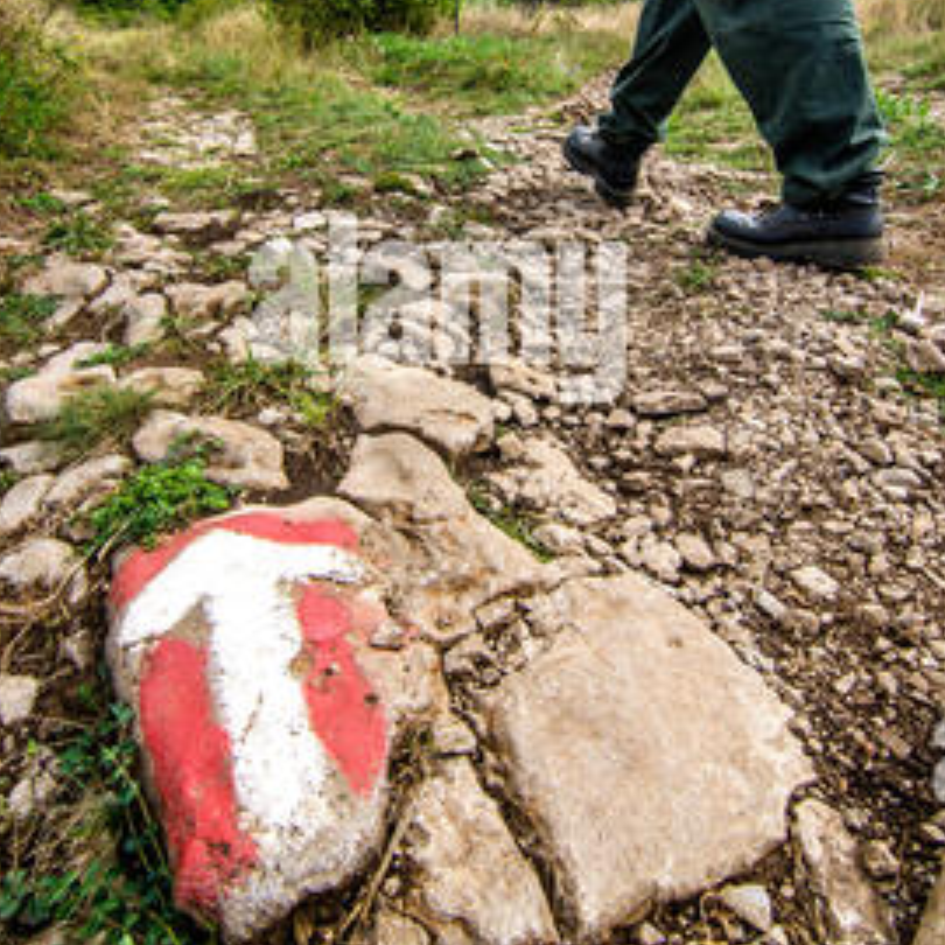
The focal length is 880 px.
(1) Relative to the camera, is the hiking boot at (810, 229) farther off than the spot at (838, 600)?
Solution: yes
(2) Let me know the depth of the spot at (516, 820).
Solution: The spot at (516, 820) sits about 648mm away.
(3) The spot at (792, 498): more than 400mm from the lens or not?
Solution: yes
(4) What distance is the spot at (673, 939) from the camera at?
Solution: The depth is 600mm.
